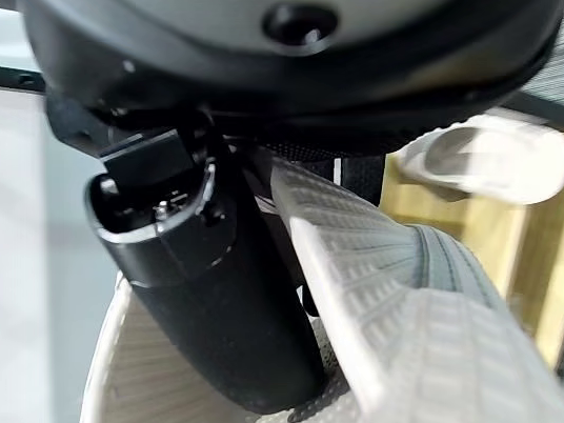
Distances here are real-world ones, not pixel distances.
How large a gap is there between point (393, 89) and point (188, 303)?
0.180 feet

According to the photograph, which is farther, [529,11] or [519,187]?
[519,187]

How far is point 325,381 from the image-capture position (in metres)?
0.083

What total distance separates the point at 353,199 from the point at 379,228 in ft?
0.034

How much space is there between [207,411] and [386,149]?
88 mm

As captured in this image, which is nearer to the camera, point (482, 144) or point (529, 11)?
point (529, 11)

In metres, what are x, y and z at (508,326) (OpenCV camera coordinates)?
(0.042, 0.021, 0.059)

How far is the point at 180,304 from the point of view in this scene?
6.3 centimetres

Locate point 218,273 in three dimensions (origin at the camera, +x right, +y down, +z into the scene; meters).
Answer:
(-0.013, 0.012, 0.061)

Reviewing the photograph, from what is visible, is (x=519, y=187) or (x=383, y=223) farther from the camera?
(x=519, y=187)

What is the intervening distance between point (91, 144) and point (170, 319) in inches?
1.53

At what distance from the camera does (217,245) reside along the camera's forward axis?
0.195ft

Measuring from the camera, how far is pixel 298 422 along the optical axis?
0.264ft

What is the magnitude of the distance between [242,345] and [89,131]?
0.055m

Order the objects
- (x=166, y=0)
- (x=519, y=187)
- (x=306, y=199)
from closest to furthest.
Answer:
(x=166, y=0), (x=306, y=199), (x=519, y=187)

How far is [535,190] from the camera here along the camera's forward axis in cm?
38.7

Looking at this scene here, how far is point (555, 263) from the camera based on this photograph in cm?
51.8

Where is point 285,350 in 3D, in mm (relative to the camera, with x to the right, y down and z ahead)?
(1, 34, 74)

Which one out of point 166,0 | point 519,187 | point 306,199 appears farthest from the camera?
point 519,187

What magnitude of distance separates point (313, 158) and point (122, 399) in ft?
0.269

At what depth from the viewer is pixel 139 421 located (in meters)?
0.083

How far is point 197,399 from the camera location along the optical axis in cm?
8.8

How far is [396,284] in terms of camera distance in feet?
0.209
